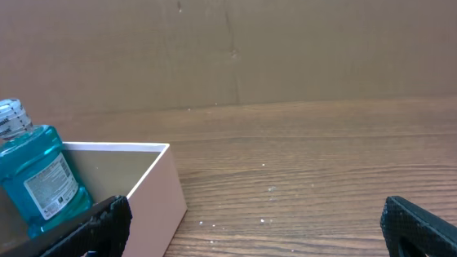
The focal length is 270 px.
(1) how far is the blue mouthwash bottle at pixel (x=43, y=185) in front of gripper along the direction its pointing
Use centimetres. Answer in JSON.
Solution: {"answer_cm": 15.9}
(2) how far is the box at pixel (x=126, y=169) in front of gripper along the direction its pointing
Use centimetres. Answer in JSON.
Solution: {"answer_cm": 20.4}
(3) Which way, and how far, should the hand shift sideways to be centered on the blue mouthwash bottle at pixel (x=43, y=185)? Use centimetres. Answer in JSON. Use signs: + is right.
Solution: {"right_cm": -23.3}
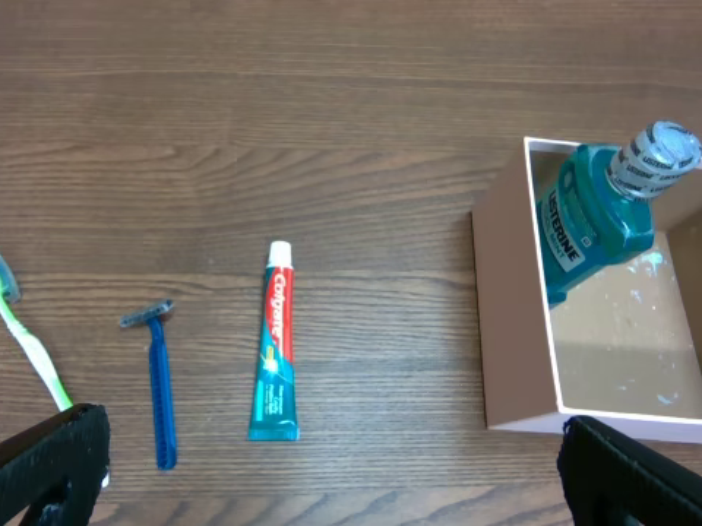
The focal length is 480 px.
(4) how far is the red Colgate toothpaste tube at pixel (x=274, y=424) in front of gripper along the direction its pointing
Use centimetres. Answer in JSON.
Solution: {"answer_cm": 17.3}
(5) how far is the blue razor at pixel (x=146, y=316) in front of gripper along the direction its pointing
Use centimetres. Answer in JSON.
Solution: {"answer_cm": 22.4}
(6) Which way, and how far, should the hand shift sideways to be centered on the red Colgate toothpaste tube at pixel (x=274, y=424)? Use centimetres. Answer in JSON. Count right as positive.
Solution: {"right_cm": -3.9}
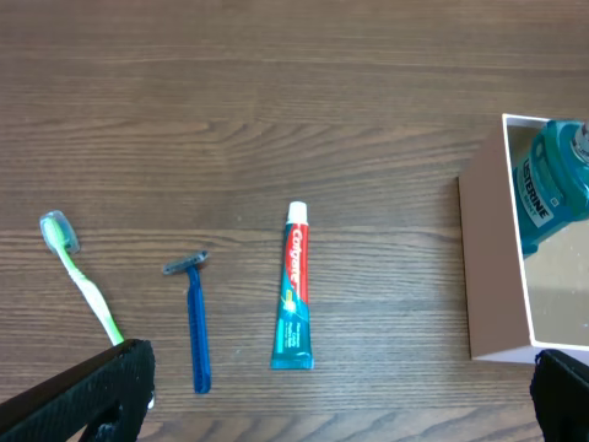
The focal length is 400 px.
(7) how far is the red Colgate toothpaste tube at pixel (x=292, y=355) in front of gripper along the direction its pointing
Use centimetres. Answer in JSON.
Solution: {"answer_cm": 17.3}
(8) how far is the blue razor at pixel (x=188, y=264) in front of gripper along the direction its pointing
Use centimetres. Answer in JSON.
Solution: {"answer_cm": 22.5}
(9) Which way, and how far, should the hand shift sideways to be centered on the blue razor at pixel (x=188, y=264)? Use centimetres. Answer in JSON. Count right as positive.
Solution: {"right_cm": -13.4}
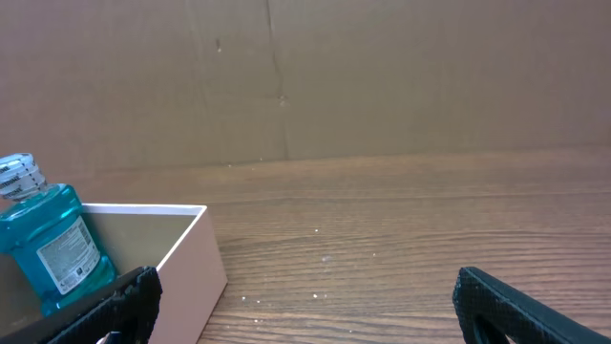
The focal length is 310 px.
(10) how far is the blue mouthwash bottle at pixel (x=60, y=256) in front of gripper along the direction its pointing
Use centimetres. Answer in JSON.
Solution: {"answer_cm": 15.9}
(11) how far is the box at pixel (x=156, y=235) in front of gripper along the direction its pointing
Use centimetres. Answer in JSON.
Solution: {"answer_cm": 20.5}
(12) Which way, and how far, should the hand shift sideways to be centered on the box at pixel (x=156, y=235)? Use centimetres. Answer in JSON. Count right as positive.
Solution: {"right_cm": -16.2}
